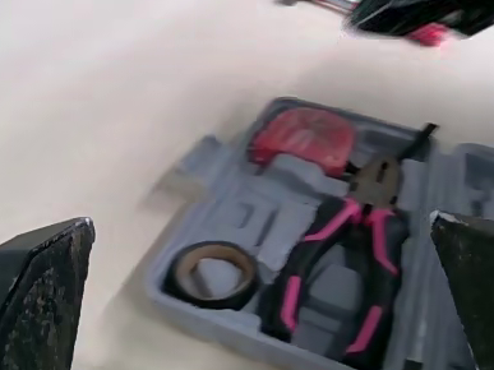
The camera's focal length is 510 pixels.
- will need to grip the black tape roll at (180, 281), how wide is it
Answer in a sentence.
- For the black tape roll at (180, 281), the width is 0.040 m.
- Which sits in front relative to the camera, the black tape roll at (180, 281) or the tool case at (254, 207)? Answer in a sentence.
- The black tape roll at (180, 281) and the tool case at (254, 207) differ in depth, and the closer of them is the black tape roll.
